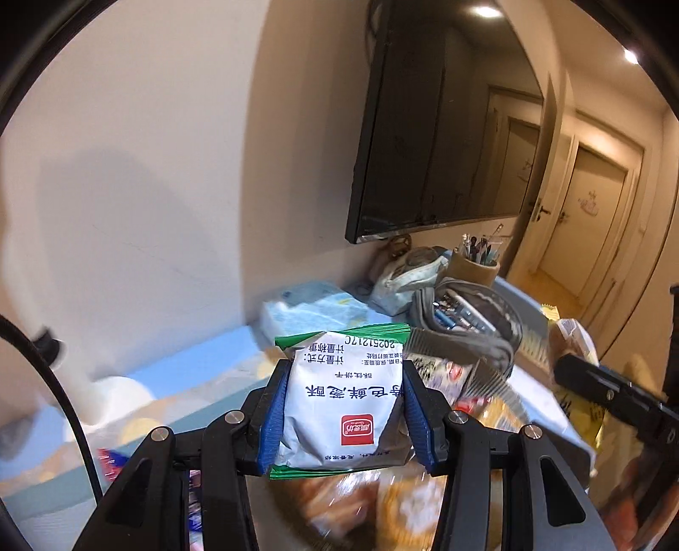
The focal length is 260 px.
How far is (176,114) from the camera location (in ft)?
0.545

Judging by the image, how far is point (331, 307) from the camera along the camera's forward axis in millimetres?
351

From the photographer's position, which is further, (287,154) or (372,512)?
(287,154)

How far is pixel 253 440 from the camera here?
0.070 m

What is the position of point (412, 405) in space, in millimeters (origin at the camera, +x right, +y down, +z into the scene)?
(28, 42, 93)

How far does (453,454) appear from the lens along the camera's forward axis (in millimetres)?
64

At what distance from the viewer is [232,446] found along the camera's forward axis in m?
0.067

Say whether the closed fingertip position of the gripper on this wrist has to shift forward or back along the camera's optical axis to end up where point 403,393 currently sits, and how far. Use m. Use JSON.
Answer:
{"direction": "back", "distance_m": 0.025}

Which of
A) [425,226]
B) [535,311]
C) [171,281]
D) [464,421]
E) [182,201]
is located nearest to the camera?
[464,421]

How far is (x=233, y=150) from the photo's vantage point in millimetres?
232

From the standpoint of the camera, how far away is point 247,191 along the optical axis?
0.895 feet

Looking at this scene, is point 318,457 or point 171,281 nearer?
point 318,457

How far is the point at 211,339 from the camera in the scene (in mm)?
347

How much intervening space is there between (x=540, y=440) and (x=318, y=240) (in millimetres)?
377

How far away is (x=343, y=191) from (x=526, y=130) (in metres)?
0.659

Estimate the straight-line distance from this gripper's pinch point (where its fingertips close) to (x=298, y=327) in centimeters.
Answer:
19.8

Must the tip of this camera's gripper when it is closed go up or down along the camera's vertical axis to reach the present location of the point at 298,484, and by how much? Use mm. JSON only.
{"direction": "down", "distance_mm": 100}

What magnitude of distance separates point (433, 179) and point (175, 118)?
1.068 ft

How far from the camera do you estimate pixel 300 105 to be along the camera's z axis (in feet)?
0.804

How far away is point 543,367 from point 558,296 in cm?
317.0

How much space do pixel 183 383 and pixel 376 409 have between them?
284 mm

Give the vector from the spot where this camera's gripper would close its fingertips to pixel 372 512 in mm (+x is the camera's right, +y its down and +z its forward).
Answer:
(22, 113, 5)

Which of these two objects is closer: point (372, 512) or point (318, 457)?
point (318, 457)

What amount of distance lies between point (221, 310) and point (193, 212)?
146 millimetres

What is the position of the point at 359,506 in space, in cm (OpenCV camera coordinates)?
(1.3, 14.4, 13.9)

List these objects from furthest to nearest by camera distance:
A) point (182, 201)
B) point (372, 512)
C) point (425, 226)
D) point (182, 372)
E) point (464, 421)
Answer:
point (425, 226) → point (182, 372) → point (182, 201) → point (372, 512) → point (464, 421)

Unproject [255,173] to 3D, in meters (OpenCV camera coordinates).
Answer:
(-0.098, -0.146, 0.266)
